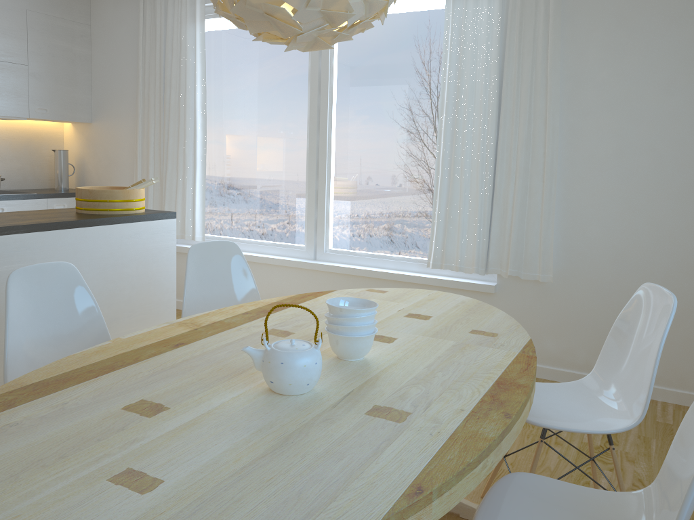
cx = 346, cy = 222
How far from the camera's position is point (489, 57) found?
141 inches

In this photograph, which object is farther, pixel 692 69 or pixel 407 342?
pixel 692 69

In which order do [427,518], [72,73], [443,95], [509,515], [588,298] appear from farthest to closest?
[72,73], [443,95], [588,298], [509,515], [427,518]

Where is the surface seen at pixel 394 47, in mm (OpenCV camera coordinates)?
(323, -1179, 4050)

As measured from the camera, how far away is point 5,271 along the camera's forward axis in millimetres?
2686

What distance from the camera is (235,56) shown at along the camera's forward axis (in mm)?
4681

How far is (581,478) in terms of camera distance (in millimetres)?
2496

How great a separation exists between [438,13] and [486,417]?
313cm

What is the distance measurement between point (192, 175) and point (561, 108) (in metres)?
2.82

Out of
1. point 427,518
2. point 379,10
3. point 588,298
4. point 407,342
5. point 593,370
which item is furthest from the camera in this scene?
point 588,298

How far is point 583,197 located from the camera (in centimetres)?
347

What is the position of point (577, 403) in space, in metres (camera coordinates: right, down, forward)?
(0.82, 0.65, 2.14)

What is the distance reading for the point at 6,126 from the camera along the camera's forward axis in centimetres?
508

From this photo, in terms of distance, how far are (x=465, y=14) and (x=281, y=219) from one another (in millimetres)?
1988

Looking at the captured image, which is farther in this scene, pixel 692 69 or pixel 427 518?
pixel 692 69

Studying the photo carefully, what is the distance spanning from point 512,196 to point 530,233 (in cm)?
25

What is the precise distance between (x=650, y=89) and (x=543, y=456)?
79.4 inches

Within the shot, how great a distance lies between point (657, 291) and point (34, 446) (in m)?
1.87

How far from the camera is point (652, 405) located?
3284mm

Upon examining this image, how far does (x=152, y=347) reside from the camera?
1.76 metres

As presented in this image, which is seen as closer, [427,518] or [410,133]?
[427,518]

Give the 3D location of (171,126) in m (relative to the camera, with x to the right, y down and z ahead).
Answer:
(-1.40, -0.77, 4.79)

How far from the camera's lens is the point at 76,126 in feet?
17.9
